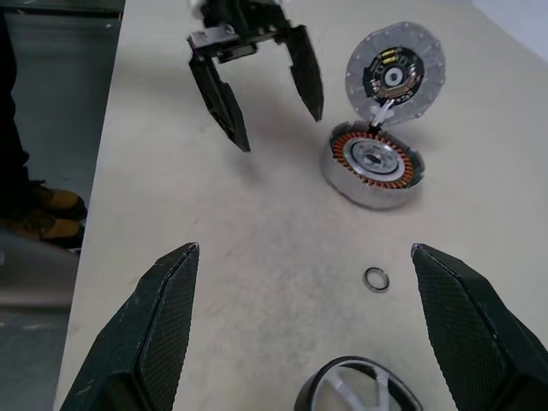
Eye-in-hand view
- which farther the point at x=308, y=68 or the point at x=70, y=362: The point at x=308, y=68
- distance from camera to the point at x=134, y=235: 225 mm
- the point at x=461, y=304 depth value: 77 mm
